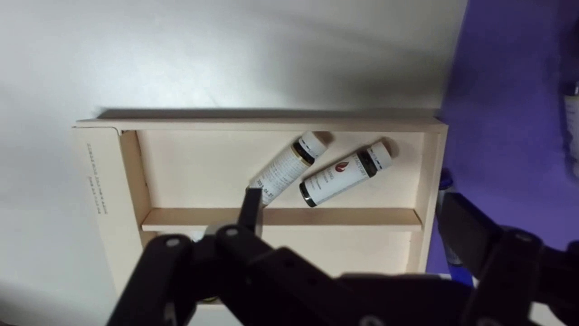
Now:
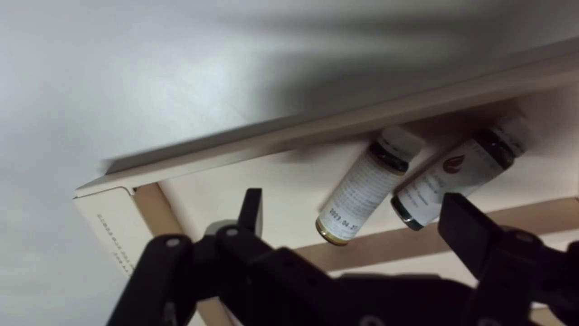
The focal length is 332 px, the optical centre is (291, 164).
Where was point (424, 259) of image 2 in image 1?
[312, 227]
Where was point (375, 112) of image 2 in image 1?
[300, 121]
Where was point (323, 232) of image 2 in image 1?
hidden
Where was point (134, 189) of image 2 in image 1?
[122, 131]
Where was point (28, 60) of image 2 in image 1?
[66, 19]
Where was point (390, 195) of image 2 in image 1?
[299, 178]
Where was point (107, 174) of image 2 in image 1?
[100, 118]
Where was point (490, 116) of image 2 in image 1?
[368, 142]
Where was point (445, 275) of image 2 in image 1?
[325, 246]
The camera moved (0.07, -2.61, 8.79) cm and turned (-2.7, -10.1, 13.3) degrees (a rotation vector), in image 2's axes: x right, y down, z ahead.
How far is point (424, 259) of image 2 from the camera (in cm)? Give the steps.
In image 1: (312, 227)
Lens distortion: small
Without the rotation = (312, 227) rotated by (2.7, 10.1, -13.3) degrees = (384, 199)
Shift in y = 199 - 259 = -60 px
Pixels from centre = 199 - 164 = 35 px
Depth = (focal length × move down - pixels from centre × move ahead) / shift = (332 × (-2.61) - 35 × 8.79) / (-60) = (-866.52 - 307.65) / (-60) = -1174.17 / (-60) = 19.6 cm
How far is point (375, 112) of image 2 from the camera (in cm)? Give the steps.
In image 1: (300, 121)
Lens distortion: small
Without the rotation = (300, 121) rotated by (2.7, 10.1, -13.3) degrees = (347, 96)
Shift in x = 347 - 375 = -28 px
Pixels from centre = 347 - 291 = 56 px
Depth = (focal length × move right - pixels from centre × move ahead) / shift = (332 × 0.07 - 56 × 8.79) / (-28) = (23.24 - 492.24) / (-28) = -469 / (-28) = 16.8 cm
